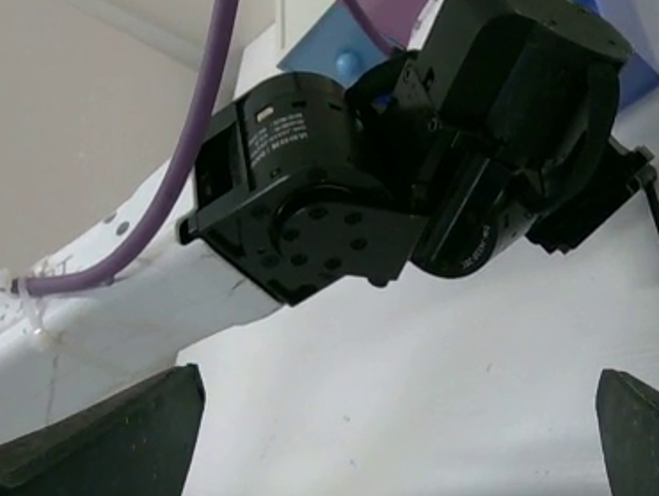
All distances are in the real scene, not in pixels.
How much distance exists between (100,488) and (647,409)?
8.8 cm

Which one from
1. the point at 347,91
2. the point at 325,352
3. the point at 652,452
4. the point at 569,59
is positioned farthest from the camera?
the point at 325,352

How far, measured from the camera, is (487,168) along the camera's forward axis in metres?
0.270

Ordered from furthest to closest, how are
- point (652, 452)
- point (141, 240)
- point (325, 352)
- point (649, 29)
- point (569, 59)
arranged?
point (325, 352), point (649, 29), point (141, 240), point (569, 59), point (652, 452)

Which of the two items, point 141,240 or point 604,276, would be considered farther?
point 604,276

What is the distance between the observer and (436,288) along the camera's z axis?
564 millimetres

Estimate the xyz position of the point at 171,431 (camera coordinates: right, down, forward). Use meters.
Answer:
(-0.030, 0.035, 0.136)

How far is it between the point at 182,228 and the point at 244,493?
1.630 ft

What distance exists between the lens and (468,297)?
53.0cm

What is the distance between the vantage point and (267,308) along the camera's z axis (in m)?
0.288

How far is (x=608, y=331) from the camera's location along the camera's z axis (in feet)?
1.368

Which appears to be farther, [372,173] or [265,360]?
[265,360]

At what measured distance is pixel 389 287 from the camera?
61.7cm

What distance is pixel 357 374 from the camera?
611 millimetres

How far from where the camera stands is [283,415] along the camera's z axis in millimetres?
689

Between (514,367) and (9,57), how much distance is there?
0.831 metres

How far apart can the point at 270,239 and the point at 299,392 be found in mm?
442

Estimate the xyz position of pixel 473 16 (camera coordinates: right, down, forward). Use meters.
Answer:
(0.051, -0.081, 0.244)

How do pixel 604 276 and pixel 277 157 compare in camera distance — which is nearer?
pixel 277 157

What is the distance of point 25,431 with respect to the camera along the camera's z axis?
32.2 cm

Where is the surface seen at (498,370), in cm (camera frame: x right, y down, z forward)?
(12.0, 8.7, 48.1)

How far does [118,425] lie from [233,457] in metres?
0.655

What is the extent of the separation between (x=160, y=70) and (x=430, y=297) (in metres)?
0.721
